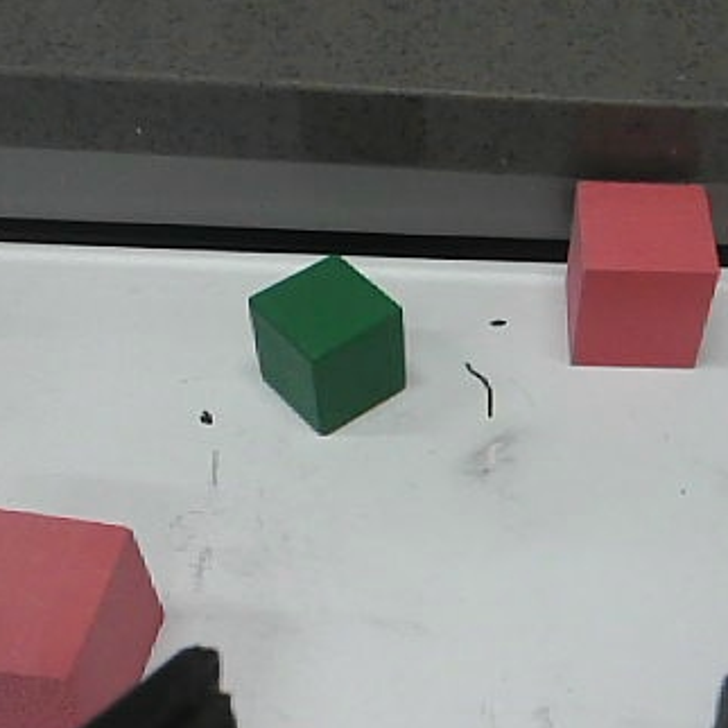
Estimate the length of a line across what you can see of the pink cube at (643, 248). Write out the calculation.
Real size ≈ 8.1 cm
Opposite edges: (641, 364), (645, 183)
Size in the image = sqrt((645 - 641)^2 + (364 - 183)^2) = 181 px
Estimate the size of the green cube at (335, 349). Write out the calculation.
Real size ≈ 6.5 cm
Opposite edges: (297, 273), (366, 411)
Size in the image = sqrt((366 - 297)^2 + (411 - 273)^2) = 154 px
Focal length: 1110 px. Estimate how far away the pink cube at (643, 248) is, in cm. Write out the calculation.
Distance = focal length * real size / size in the image = 1110 * 8.1 / 181 = 49.7 cm
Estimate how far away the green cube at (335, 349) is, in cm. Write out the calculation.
Distance = focal length * real size / size in the image = 1110 * 6.5 / 154 = 46.9 cm
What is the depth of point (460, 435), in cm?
48.8
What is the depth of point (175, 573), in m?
0.438
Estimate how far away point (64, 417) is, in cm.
48.4
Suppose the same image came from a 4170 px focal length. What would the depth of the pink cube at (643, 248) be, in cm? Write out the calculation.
Distance = focal length * real size / size in the image = 4170 * 8.1 / 181 = 186.6 cm
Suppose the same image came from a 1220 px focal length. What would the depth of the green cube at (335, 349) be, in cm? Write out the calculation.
Distance = focal length * real size / size in the image = 1220 * 6.5 / 154 = 51.5 cm
